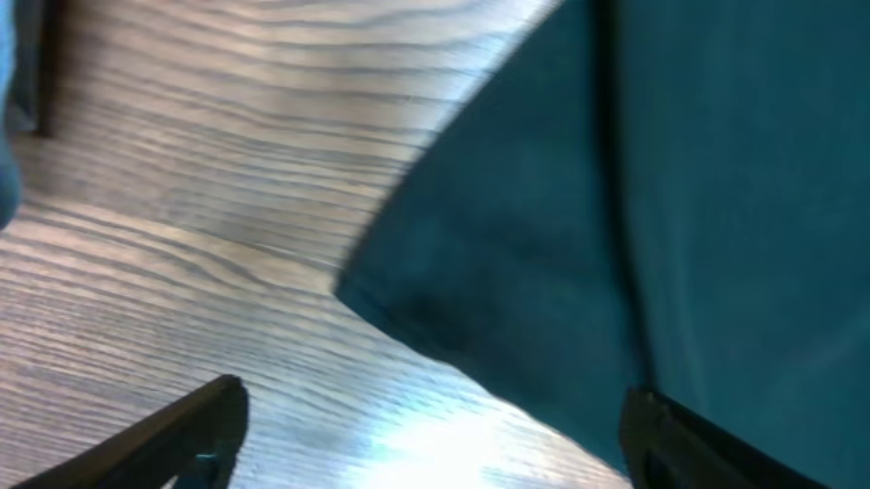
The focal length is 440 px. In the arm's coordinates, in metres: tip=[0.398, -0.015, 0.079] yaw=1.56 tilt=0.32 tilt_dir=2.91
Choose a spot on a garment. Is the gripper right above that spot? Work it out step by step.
Garment: at (615, 245)
Where the gripper would land: (420, 299)
Offset right in the image ≈ 0.079 m
Offset up in the image ≈ 0.022 m
Image right, in the arm's axes = (cos(yaw), sin(yaw)) = (cos(1.56), sin(1.56)) = (0.011, 1.000)
Image up, in the arm's axes = (-sin(yaw), cos(yaw)) = (-1.000, 0.011)
Move = offset right * image right + offset up * image up = 0.079 * (0.011, 1.000) + 0.022 * (-1.000, 0.011) = (-0.021, 0.079) m
Goal = tip + move = (0.398, -0.015) + (-0.021, 0.079) = (0.377, 0.064) m
Length of the move = sqrt((-0.021)^2 + 0.079^2) = 0.082 m
Lined up (within 0.02 m)? 0.082 >= 0.02, so no
